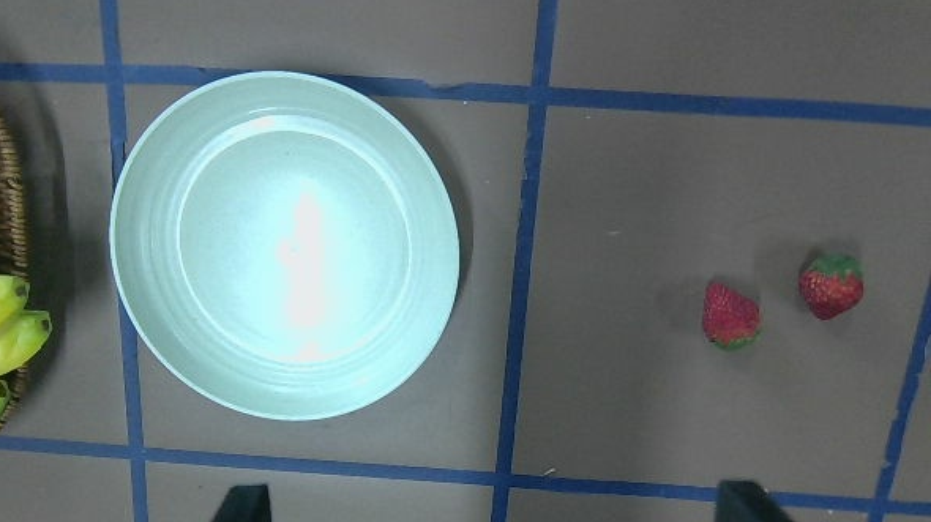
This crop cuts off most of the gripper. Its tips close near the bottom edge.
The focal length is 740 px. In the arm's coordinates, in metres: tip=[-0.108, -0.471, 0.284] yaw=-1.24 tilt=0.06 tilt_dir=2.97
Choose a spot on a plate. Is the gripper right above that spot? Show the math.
Plate: at (284, 231)
Spot straight below the gripper: (483, 260)
Offset right in the image ≈ -0.115 m
Offset up in the image ≈ 0.020 m
Image right, in the arm's axes = (cos(yaw), sin(yaw)) = (cos(-1.24), sin(-1.24)) = (0.325, -0.946)
Image up, in the arm's axes = (-sin(yaw), cos(yaw)) = (0.946, 0.325)
Move = offset right × image right + offset up × image up = -0.115 × (0.325, -0.946) + 0.020 × (0.946, 0.325) = (-0.018, 0.115) m
Goal = tip + move = (-0.108, -0.471) + (-0.018, 0.115) = (-0.126, -0.356) m
Distance to move = √((-0.018)² + 0.115²) = 0.116 m
Lined up (within 0.02 m)? 0.116 ≥ 0.02, so no
